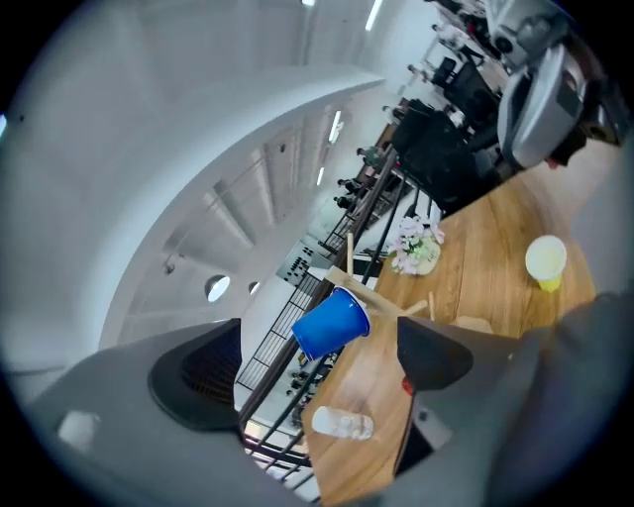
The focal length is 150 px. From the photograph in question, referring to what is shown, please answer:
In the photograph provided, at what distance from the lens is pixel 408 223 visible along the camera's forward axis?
422 millimetres

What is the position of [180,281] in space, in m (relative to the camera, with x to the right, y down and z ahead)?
(-3.405, 0.829, 2.866)

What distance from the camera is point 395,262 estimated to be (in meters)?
0.467

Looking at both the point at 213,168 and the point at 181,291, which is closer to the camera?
the point at 213,168

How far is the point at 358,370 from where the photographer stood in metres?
0.440

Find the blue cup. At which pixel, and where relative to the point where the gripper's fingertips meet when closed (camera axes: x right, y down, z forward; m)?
[331, 324], offset (0.005, 0.025, 0.034)

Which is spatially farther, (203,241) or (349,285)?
(203,241)

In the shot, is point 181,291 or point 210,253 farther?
point 210,253

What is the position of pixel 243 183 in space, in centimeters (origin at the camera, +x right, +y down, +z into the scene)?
(-195.3, -167.7, 344.7)

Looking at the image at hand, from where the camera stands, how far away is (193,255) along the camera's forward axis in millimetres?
3058

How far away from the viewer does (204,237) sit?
3.201 meters

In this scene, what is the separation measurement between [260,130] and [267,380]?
6.146 ft

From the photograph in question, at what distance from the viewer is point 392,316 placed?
0.611 ft

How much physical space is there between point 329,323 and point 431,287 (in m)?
0.427

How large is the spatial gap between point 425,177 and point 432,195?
16.0 centimetres

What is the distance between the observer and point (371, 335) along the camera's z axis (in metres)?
0.519

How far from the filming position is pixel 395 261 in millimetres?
468

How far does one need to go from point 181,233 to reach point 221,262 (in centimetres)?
226.1
